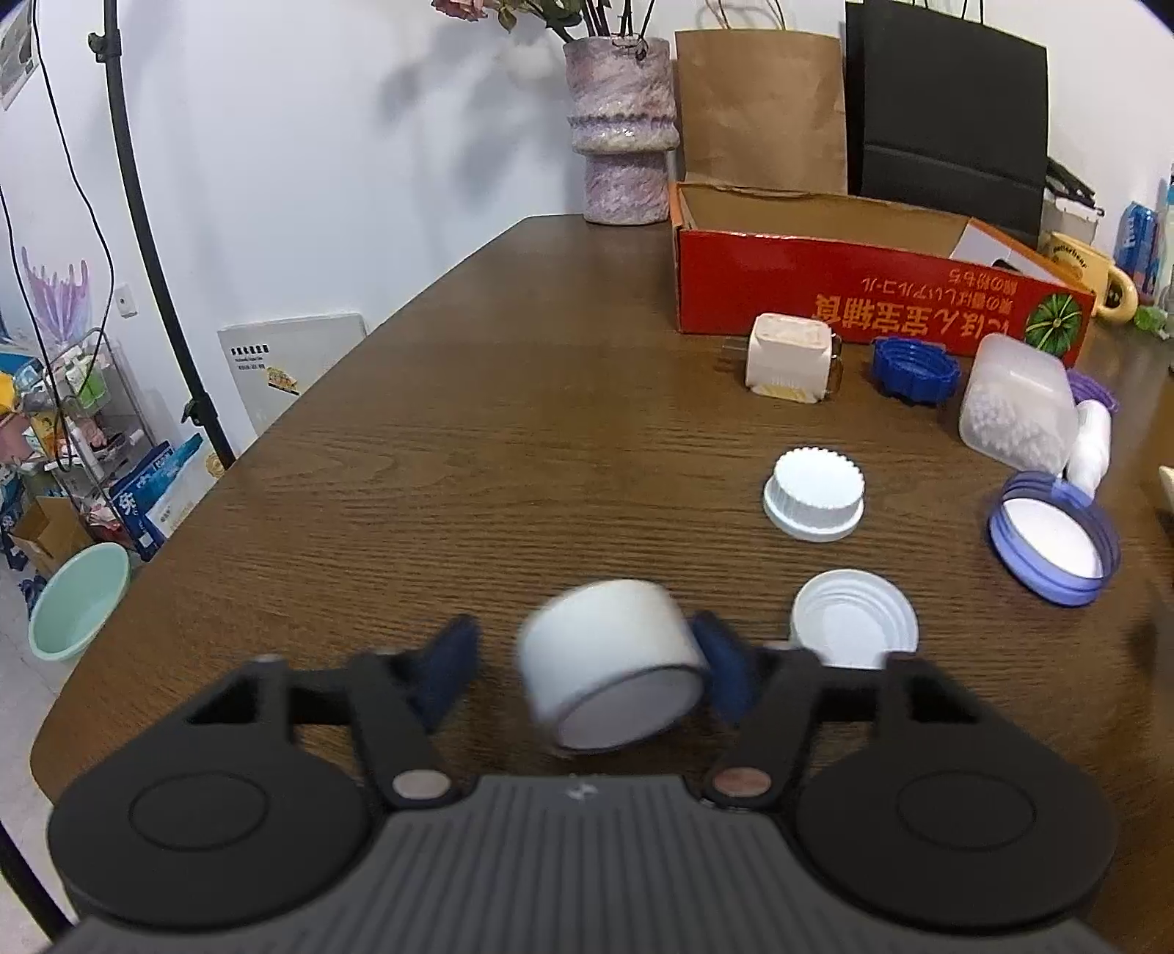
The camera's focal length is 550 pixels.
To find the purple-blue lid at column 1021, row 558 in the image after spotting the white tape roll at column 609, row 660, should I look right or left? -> right
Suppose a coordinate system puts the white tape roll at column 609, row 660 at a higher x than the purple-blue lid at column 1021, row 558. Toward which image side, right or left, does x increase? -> left
